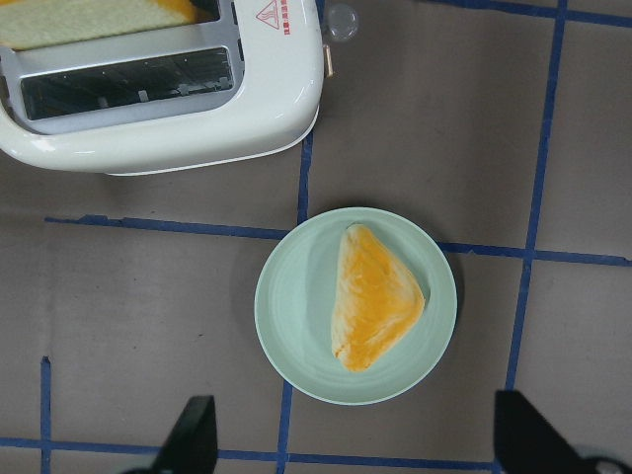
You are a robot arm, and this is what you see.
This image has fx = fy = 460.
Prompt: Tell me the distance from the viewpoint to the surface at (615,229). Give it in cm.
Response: 47.7

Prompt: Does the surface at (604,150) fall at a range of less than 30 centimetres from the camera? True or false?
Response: false

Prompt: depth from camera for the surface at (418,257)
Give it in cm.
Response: 45.9

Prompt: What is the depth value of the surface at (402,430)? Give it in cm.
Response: 49.1

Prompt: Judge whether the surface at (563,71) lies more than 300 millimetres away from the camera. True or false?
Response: true

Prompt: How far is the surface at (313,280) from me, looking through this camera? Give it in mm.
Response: 461

